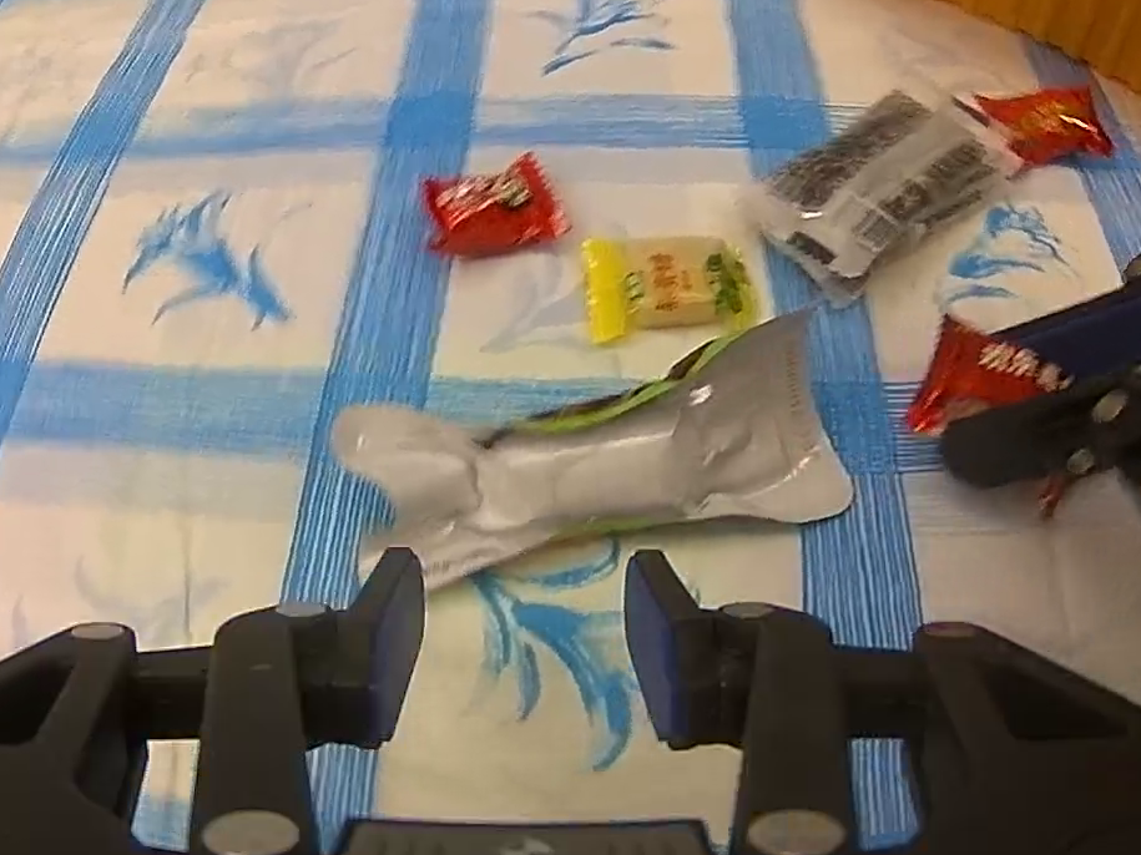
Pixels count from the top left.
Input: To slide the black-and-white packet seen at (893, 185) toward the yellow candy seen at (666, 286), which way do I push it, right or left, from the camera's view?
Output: left
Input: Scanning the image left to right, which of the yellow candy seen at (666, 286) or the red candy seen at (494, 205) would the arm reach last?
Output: the yellow candy
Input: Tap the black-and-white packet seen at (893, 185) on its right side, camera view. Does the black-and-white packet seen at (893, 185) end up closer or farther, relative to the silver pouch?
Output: closer
